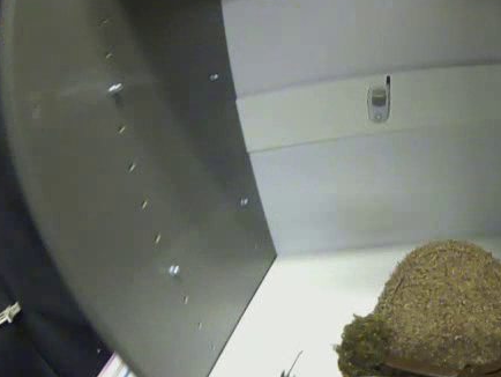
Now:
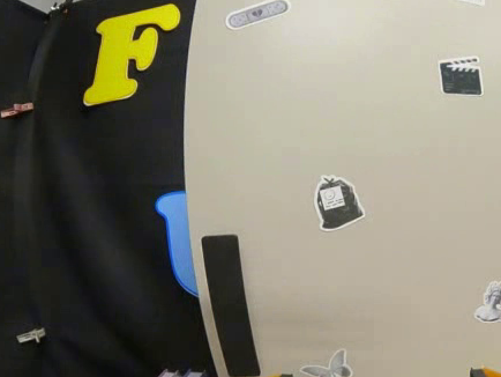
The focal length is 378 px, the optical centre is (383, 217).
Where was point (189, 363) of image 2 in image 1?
hidden
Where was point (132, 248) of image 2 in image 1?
hidden
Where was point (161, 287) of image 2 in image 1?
hidden
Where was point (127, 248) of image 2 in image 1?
hidden
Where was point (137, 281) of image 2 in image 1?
hidden
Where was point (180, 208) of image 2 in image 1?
hidden
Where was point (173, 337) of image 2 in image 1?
hidden
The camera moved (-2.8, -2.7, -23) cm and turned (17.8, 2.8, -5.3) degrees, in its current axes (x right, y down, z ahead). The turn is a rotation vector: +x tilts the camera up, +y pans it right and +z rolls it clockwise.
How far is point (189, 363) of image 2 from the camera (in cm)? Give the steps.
Same point in image 1: hidden, so can't triangulate
Estimated depth ~ 76.5 cm
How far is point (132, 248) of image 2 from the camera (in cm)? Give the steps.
Same point in image 1: hidden, so can't triangulate
Estimated depth ~ 73.6 cm
